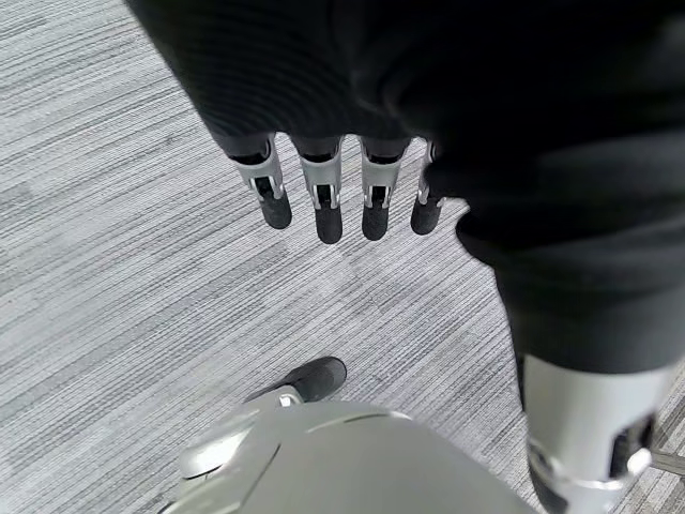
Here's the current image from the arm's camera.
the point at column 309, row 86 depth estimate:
7.4 cm.
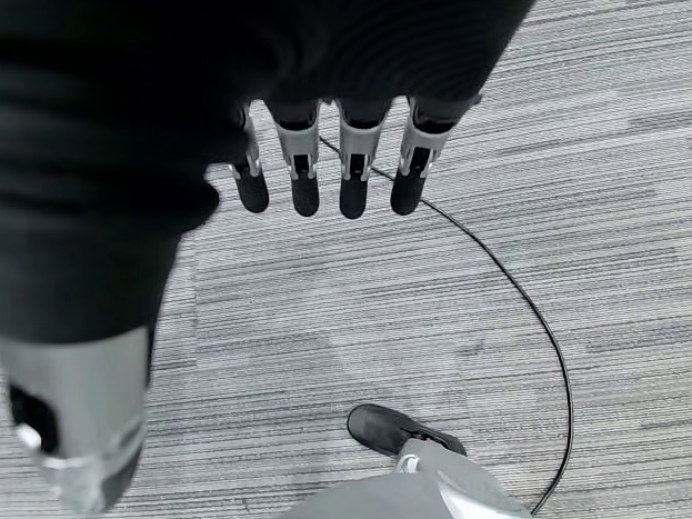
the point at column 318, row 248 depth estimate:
66.5 cm.
